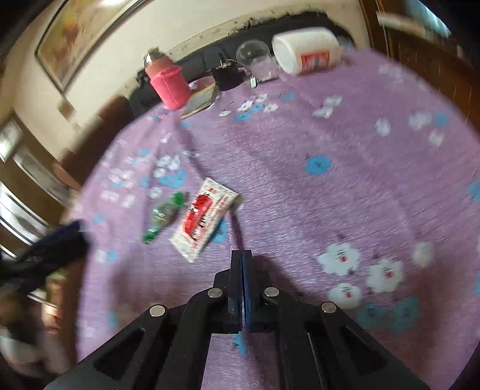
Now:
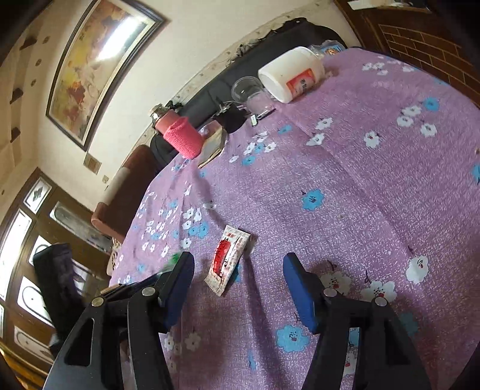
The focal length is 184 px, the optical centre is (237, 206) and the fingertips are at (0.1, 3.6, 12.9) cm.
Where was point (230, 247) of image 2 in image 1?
[210, 205]
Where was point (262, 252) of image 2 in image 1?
[253, 210]
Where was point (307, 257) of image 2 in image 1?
[311, 222]
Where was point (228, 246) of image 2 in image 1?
[208, 203]
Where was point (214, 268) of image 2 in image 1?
[186, 228]
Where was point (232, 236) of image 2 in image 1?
[214, 192]
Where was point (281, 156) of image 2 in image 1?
[283, 117]
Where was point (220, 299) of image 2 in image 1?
[193, 262]
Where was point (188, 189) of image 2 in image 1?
[166, 136]
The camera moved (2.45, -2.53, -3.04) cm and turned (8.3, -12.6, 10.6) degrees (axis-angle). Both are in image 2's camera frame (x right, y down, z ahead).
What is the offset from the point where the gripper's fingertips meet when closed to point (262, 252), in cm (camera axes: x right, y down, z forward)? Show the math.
In image 1: (253, 210)
Lens distortion: small
Without the rotation = (253, 210) rotated by (-8.3, 12.6, -10.6) degrees = (299, 231)
Shift in x = 299 - 262 = 37 px
Pixels from centre = 299 - 237 = 62 px
Depth = (focal length * move right - pixels from centre * move ahead) / shift = (184 * 2.45 - 62 * (-3.04)) / 37 = (450.8 - (-188.48)) / 37 = 639.28 / 37 = 17.3 cm
Right of the camera = (x - centre x) * depth / focal length = (262 - 237) * 17.3 / 184 = 2.4 cm
Down from the camera = (y - centre y) * depth / focal length = (252 - 206) * 17.3 / 184 = 4.3 cm
From the fingertips = (right, down, depth) - fingertips = (2.4, 4.3, 17.3) - (0.1, 3.6, 12.9) = (2.3, 0.7, 4.4) cm
Would closing now pinch that exact spot? no
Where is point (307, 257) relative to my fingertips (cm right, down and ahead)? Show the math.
In image 1: (311, 222)
Lens distortion: small
Without the rotation = (311, 222) rotated by (-8.3, 12.6, -10.6) degrees = (370, 233)
Shift in x = 370 - 307 = 63 px
Pixels from centre = 370 - 237 = 133 px
Depth = (focal length * move right - pixels from centre * move ahead) / shift = (184 * 2.45 - 133 * (-3.04)) / 63 = (450.8 - (-404.32)) / 63 = 855.12 / 63 = 13.6 cm
Right of the camera: about 5.6 cm
Down from the camera: about 4.0 cm
From the fingertips = (right, down, depth) - fingertips = (5.6, 4.0, 13.6) - (0.1, 3.6, 12.9) = (5.5, 0.4, 0.7) cm
Would closing now pinch that exact spot? no
